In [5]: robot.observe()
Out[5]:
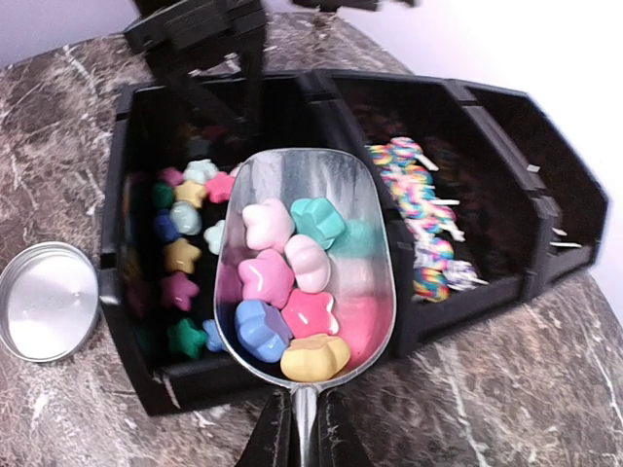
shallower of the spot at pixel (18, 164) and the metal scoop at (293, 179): metal scoop at (293, 179)
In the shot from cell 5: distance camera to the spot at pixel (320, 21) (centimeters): 53.9
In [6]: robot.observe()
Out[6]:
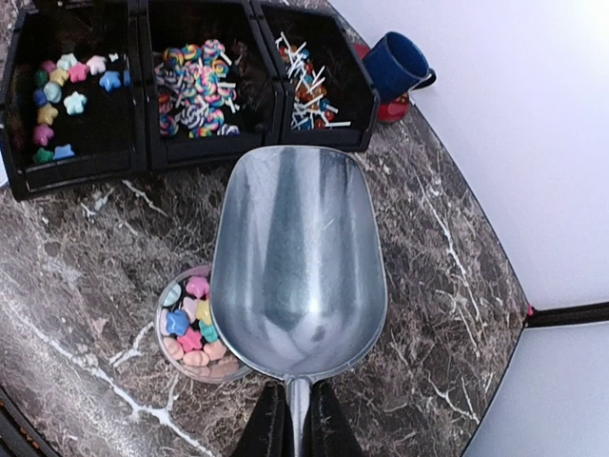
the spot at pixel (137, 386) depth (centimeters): 25.4
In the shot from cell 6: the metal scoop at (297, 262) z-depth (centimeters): 12.0
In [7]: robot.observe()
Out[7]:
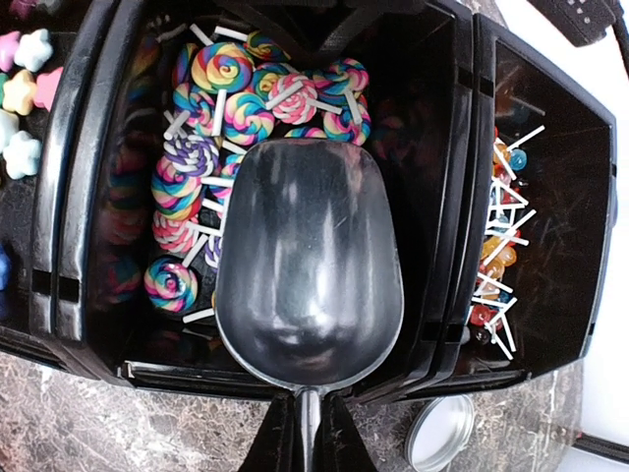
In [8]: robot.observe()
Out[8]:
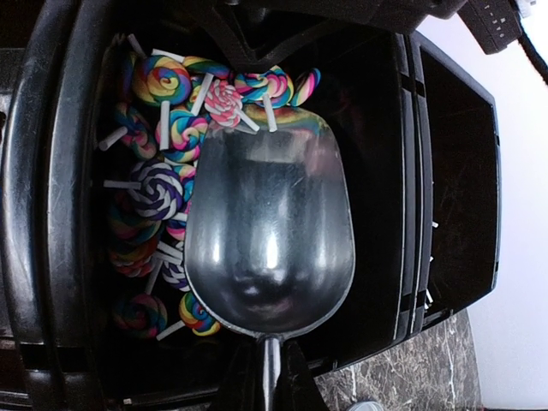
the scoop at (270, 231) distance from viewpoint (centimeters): 10.0
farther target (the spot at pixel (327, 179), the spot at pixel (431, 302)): spot at pixel (431, 302)
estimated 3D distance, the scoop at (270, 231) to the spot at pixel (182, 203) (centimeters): 4.1
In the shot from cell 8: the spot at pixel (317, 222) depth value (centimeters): 10.1
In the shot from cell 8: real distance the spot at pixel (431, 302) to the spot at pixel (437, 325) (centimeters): 27.0
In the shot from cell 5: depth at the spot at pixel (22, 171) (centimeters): 22.6
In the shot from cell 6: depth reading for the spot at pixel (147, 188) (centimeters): 30.4
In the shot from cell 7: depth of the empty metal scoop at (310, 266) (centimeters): 9.6
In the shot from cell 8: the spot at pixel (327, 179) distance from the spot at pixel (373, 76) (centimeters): 5.2
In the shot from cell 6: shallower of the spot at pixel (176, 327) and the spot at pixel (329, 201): spot at pixel (329, 201)
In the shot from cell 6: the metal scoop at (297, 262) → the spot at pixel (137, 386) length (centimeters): 24.0
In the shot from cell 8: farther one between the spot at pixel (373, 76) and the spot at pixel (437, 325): spot at pixel (437, 325)
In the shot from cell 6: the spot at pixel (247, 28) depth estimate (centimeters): 28.5
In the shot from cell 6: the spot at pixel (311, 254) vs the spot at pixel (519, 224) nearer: spot at pixel (311, 254)
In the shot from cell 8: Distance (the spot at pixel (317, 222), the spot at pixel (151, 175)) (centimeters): 6.7
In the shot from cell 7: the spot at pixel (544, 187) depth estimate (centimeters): 18.1
